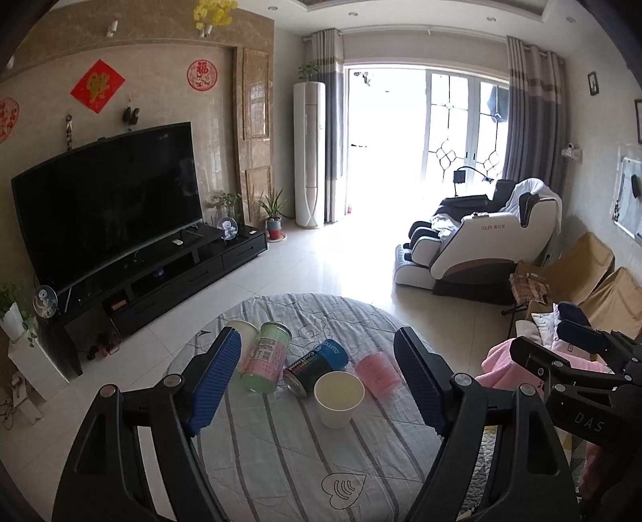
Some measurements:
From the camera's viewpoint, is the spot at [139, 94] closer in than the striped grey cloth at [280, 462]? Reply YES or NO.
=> NO
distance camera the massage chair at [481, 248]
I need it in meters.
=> 1.447 meters
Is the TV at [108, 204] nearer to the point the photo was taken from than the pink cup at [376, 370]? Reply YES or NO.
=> NO
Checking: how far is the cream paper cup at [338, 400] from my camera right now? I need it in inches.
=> 13.0 inches
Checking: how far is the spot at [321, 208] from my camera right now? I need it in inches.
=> 116.0 inches
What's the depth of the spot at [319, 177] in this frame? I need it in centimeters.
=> 271.9 centimeters
